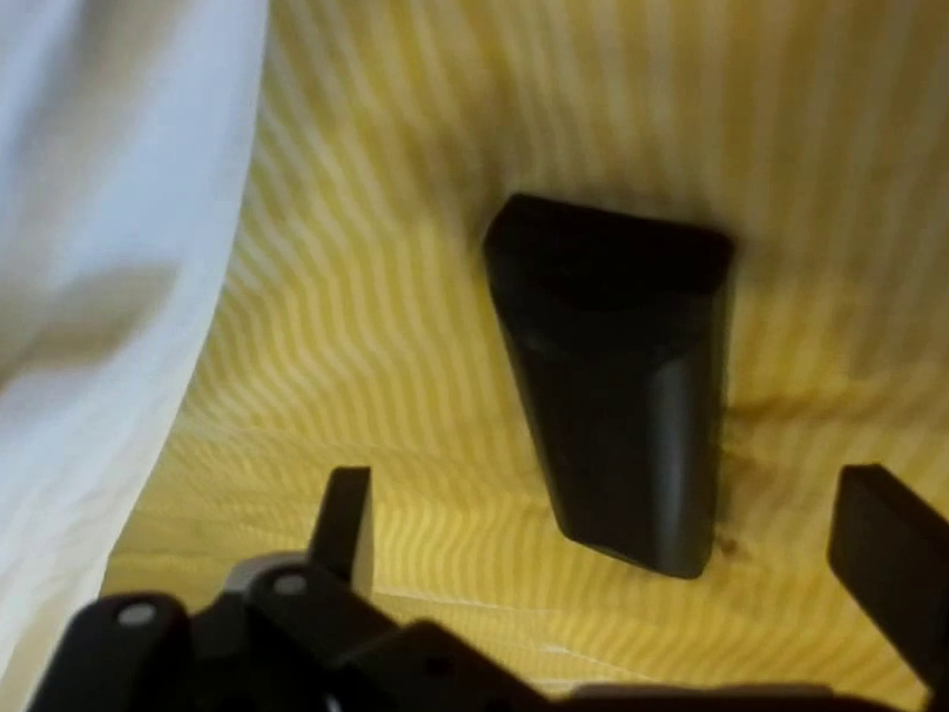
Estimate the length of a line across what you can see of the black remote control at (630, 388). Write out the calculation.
Physical span ≈ 5.0 cm
Opposite edges: (515, 380), (724, 395)
Span in pixels = √((724 − 515)² + (395 − 380)²) = 210 px
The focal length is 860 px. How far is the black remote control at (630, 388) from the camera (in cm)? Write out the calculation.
Depth = focal length × physical span / span in pixels = 860 × 5.0 / 210 = 20.5 cm
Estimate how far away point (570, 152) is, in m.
0.17
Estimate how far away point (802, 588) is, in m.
0.28
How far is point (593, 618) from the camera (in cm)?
37.9
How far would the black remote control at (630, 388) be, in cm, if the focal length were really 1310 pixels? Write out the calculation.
Depth = focal length × physical span / span in pixels = 1310 × 5.0 / 210 = 31.2 cm
